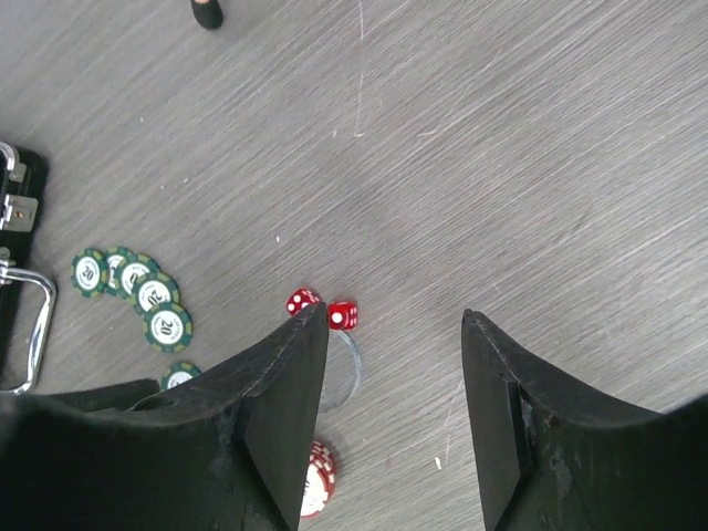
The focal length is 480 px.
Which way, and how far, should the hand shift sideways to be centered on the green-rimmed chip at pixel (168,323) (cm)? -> 17.7cm to the left
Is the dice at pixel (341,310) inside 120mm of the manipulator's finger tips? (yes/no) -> No
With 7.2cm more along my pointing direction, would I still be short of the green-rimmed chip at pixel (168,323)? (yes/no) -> Yes
